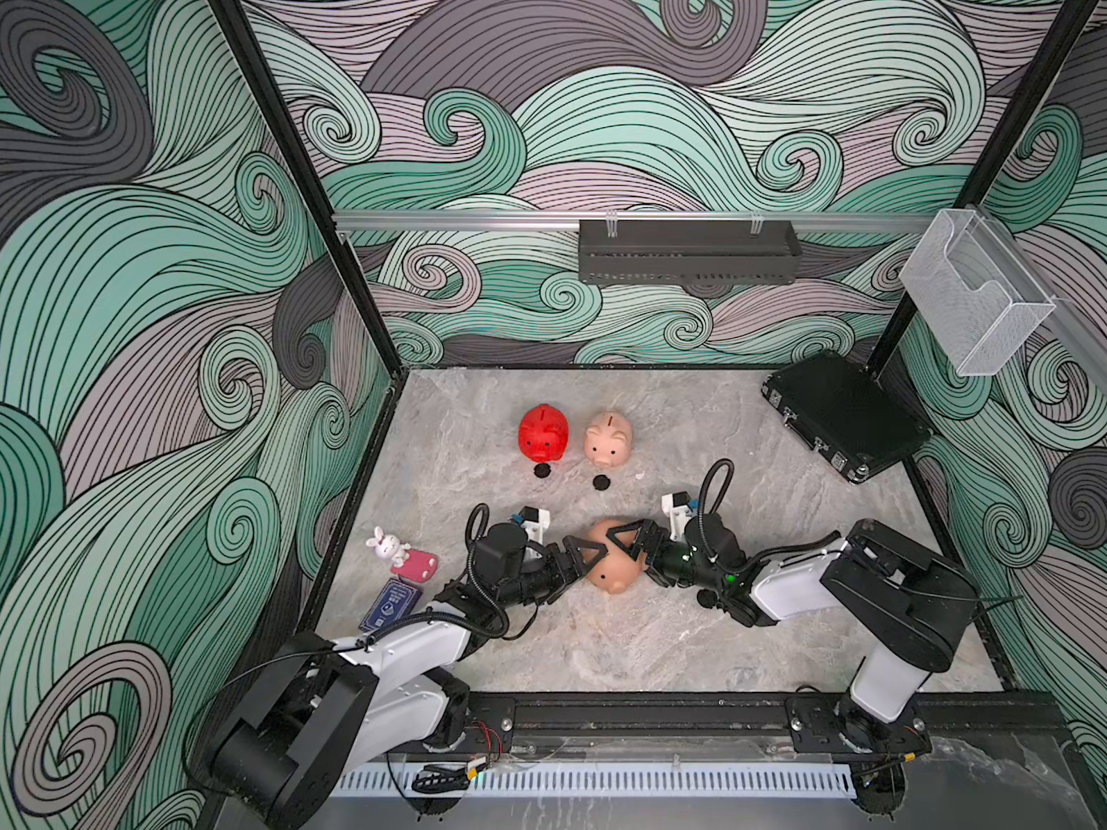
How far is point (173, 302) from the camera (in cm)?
64.7
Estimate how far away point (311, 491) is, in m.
0.947
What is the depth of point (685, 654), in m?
0.819
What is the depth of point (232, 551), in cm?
75.2
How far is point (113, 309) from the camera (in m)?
0.572
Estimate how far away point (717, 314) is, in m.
1.177
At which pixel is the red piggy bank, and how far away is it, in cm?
(543, 432), 99.4 cm
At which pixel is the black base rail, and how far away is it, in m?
(754, 724), 0.760 m
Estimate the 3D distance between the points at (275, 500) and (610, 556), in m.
0.570
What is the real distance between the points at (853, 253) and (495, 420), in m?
0.844
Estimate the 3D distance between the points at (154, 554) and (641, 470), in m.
0.755
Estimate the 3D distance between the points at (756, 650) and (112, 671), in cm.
84.3
